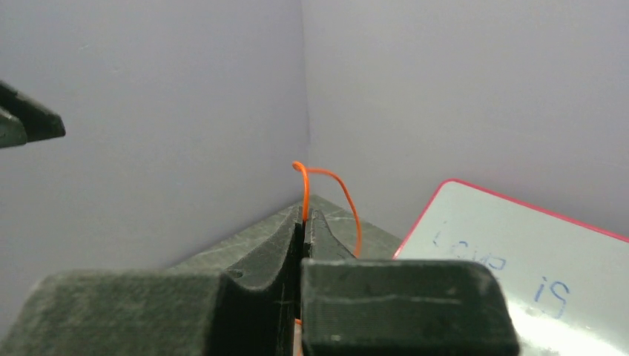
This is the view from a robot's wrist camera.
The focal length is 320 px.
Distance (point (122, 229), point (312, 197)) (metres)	0.481
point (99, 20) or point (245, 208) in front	point (99, 20)
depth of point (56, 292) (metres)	0.032
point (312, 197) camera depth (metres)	0.936
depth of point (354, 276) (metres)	0.033
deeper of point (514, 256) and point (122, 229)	point (122, 229)
